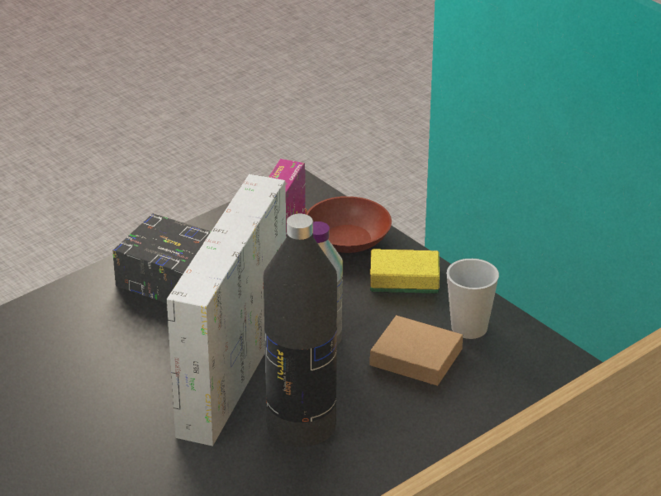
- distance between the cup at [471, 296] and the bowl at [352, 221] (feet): 1
